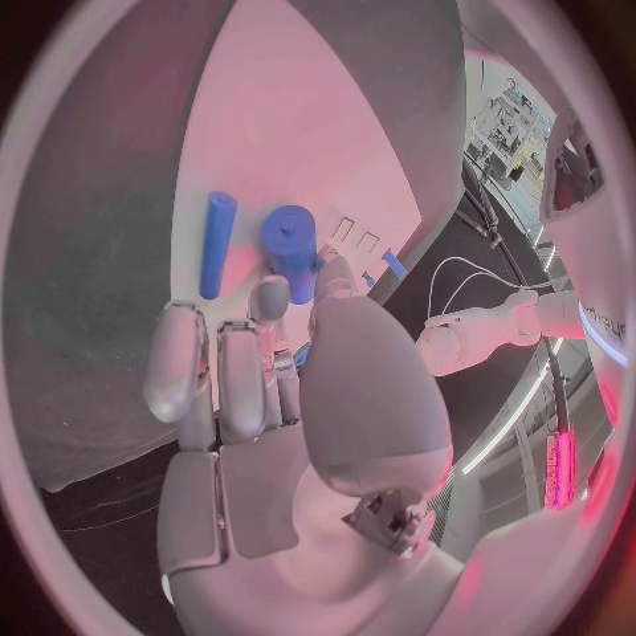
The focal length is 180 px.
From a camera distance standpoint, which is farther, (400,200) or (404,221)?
(404,221)

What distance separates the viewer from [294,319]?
23.3cm

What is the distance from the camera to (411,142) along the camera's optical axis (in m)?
0.13

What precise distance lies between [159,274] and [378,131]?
0.565ft

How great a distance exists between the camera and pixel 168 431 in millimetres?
238

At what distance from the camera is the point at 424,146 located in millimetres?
150

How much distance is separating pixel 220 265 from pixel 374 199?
15.6 cm

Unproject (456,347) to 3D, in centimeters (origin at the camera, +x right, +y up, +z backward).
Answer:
(33.9, -5.8, -33.8)

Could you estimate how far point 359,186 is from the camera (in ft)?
0.45

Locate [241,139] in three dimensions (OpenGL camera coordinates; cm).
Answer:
(-3.3, 6.6, -6.3)

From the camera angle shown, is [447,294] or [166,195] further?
[447,294]

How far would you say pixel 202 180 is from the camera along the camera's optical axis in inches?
2.53

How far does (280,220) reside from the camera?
10.2cm

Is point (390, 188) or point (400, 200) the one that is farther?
point (400, 200)

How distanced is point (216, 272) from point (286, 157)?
0.211ft

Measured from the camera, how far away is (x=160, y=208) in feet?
0.20

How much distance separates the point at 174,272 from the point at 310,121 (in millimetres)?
103

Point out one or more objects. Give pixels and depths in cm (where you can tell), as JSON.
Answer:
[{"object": "slim rod", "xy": [217, 244], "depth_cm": 7.8}, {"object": "thick cylinder", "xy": [292, 247]}]
